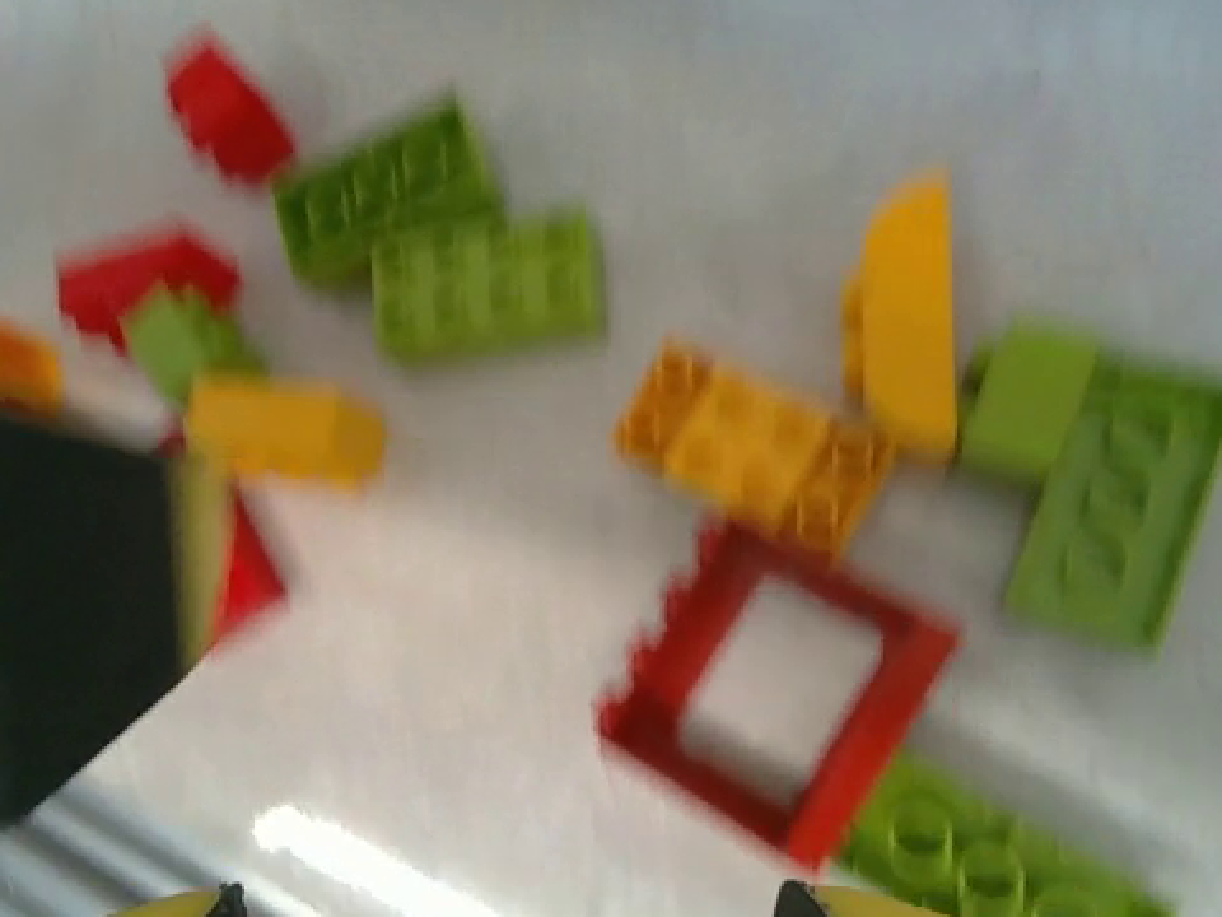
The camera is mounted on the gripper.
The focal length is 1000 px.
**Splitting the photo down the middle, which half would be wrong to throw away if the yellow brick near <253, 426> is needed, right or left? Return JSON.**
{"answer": "left"}

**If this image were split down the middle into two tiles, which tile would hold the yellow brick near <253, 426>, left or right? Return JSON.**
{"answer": "left"}

